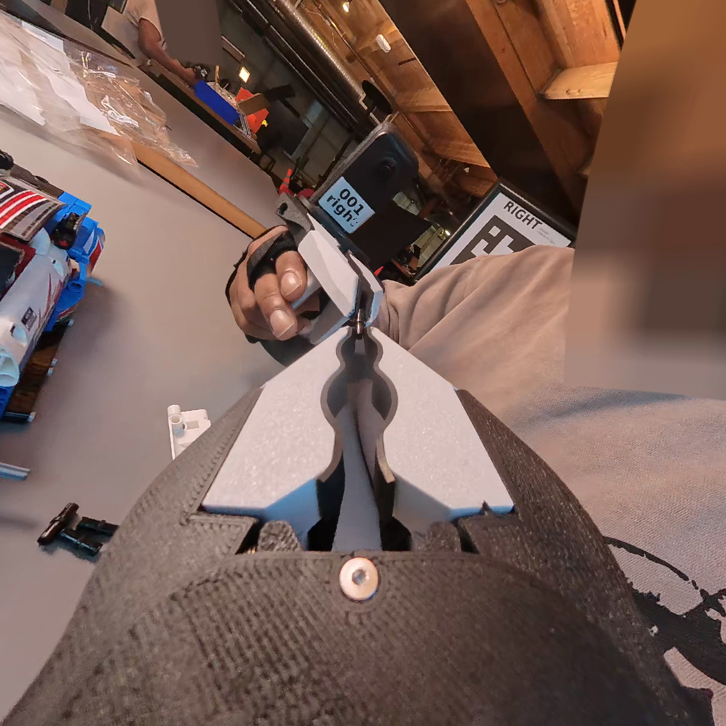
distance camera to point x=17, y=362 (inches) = 5
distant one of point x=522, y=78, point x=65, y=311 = point x=522, y=78
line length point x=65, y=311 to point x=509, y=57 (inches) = 184
